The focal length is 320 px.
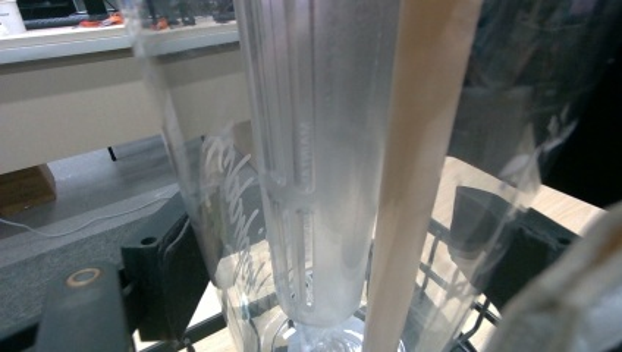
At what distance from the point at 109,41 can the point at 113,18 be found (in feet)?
0.629

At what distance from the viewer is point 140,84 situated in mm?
1304

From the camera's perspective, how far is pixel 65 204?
4.895 feet

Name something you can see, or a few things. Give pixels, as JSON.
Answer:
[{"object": "clear container", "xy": [323, 147]}]

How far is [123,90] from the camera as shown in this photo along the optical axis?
1.284 meters

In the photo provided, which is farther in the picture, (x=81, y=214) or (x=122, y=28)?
(x=81, y=214)

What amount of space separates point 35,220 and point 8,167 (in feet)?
1.007

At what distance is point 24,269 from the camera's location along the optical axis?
117.9cm

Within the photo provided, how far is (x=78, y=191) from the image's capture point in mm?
1580

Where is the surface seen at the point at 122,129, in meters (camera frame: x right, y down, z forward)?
(-0.805, -0.199, 1.351)

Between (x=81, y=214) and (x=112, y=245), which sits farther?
(x=81, y=214)

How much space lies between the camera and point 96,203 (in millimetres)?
1493

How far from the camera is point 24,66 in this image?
3.566 feet

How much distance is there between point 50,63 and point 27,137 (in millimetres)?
299

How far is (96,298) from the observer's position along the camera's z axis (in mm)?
57

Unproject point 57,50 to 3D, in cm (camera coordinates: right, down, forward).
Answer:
(-87.7, -43.6, 109.4)

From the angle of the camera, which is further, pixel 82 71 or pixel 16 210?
pixel 16 210

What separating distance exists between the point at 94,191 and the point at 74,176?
0.234 meters
